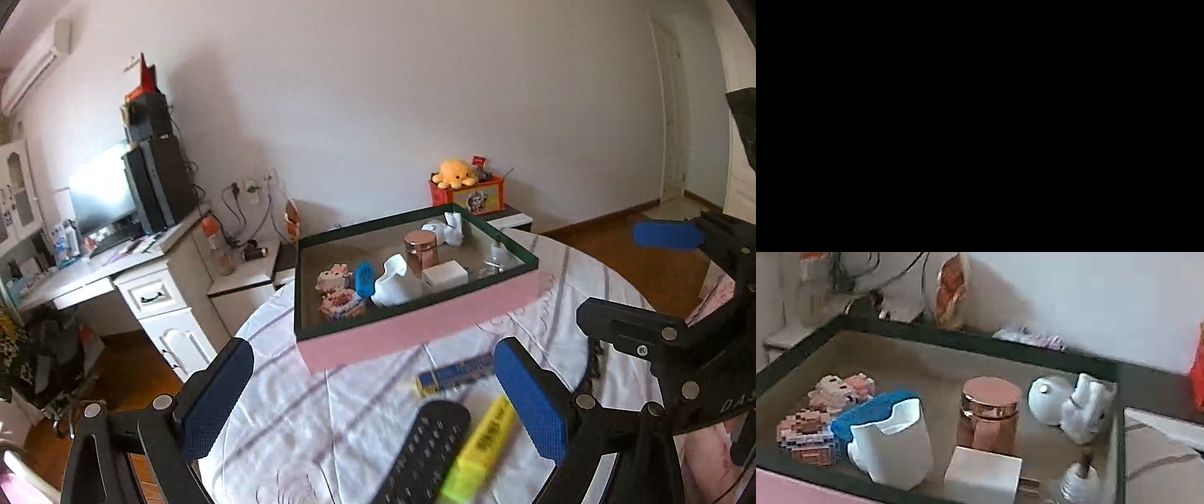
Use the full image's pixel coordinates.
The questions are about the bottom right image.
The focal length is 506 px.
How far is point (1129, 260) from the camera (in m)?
1.196
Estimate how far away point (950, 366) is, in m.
0.478
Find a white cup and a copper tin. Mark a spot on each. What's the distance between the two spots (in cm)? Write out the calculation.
White cup: at (891, 442), depth ≈ 32.4 cm
Copper tin: at (989, 411), depth ≈ 36.4 cm
Offset in the image plane ≈ 7.1 cm
Depth offset = 36.4 - 32.4 = 4.0 cm
Total distance = sqrt(offset in the image plane^2 + depth offset^2) = sqrt(7.1^2 + 4.0^2) = 8.1 cm
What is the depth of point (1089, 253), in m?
1.226
